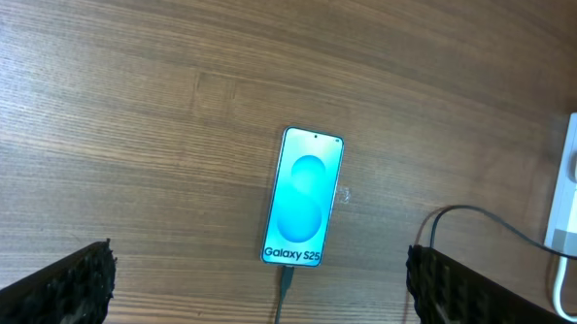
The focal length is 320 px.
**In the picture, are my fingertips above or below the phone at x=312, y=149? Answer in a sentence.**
In the picture, the fingertips are below the phone at x=312, y=149.

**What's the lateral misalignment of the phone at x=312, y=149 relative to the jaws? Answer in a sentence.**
With respect to the gripper tips, the lateral displacement of the phone at x=312, y=149 is 49 millimetres right.

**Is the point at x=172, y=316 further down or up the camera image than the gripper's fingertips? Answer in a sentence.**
The point at x=172, y=316 is further down in the camera image.

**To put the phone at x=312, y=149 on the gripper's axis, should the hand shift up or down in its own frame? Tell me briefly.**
It's down in the gripper's frame.

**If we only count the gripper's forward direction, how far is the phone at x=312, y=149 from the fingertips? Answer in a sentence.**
Along where the gripper points, the separation between its tips and the phone at x=312, y=149 is 235 millimetres.

